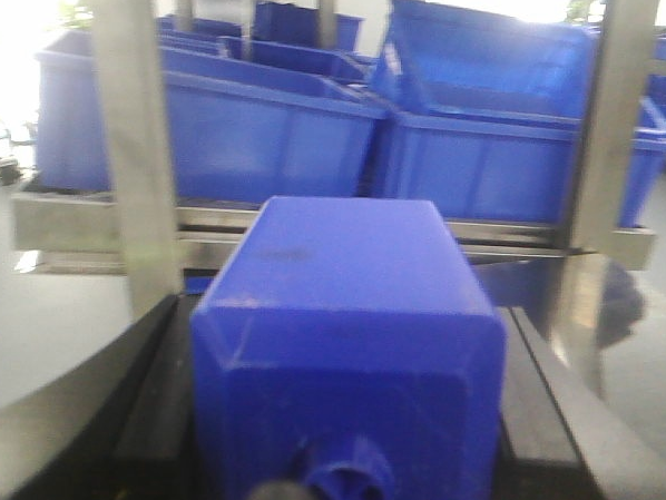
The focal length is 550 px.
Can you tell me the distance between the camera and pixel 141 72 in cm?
56.5

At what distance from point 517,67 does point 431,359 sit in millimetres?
1115

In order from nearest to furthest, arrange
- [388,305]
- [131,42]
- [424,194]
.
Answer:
[388,305], [131,42], [424,194]

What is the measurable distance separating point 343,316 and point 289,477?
0.97 inches

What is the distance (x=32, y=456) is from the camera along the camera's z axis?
65mm

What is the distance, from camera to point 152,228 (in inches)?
24.84

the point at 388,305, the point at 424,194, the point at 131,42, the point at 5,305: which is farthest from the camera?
the point at 5,305

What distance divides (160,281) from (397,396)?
2.042 ft

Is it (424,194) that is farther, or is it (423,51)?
(423,51)

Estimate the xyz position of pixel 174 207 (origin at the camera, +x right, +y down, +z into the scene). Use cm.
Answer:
(-18.5, -4.9, 63.9)

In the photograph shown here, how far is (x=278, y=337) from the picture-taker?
0.074 m

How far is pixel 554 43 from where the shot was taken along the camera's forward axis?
104.0 centimetres

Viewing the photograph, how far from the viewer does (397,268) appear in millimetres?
86

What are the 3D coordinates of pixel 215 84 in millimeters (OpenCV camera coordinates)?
(-149, -212, 690)

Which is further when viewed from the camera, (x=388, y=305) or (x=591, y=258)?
(x=591, y=258)

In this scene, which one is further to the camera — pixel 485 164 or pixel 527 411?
pixel 485 164

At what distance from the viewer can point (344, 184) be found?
0.818 metres

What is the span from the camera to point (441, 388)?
0.073 metres

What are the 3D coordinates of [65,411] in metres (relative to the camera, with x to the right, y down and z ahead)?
(-0.036, 0.022, 0.075)

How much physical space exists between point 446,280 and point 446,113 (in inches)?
28.23

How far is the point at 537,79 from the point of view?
1090 millimetres

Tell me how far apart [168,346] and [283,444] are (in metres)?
0.033
